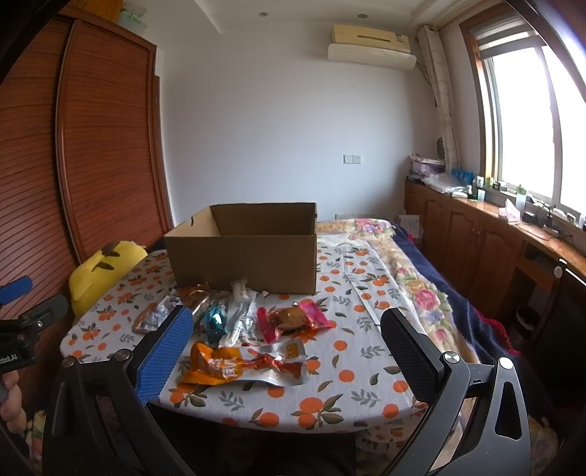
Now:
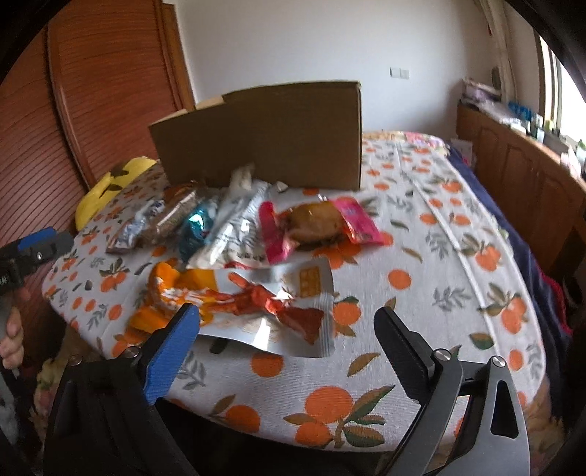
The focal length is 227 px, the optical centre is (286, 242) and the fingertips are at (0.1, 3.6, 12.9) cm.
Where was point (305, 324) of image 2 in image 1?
[293, 370]
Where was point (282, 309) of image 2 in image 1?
[280, 364]
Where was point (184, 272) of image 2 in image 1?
[216, 349]
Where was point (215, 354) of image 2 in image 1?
[246, 391]
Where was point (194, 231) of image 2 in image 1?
[217, 324]
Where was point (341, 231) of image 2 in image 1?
[305, 323]
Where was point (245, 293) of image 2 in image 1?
[259, 358]
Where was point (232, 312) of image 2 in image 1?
[253, 368]
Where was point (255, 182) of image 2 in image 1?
[249, 291]
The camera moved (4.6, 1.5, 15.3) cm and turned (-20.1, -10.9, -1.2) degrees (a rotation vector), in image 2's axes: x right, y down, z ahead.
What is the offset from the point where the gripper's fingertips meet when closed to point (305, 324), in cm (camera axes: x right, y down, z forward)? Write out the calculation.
Same point in image 1: (293, 370)
Lens distortion: too large to triangulate
Depth ≈ 13.5 cm
Right of the camera ≈ 1.1 cm
Down from the camera ≈ 5.2 cm
Offset = (right, down, depth) - fingertips = (1.1, 5.2, 13.5) - (0.1, 3.6, 12.9) = (1.0, 1.6, 0.6) cm
Would closing now pinch that exact spot? maybe
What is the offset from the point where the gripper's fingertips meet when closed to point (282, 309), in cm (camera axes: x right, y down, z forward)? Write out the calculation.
Same point in image 1: (280, 364)
Lens distortion: too large to triangulate
Depth ≈ 14.5 cm
Right of the camera = (x - centre x) · depth / focal length = (282 - 286) · 14.5 / 227 = -0.3 cm
Down from the camera = (y - centre y) · depth / focal length = (309 - 242) · 14.5 / 227 = 4.3 cm
Offset = (right, down, depth) - fingertips = (-0.3, 4.3, 14.5) - (0.1, 3.6, 12.9) = (-0.4, 0.7, 1.6) cm
Would closing now pinch that exact spot? maybe
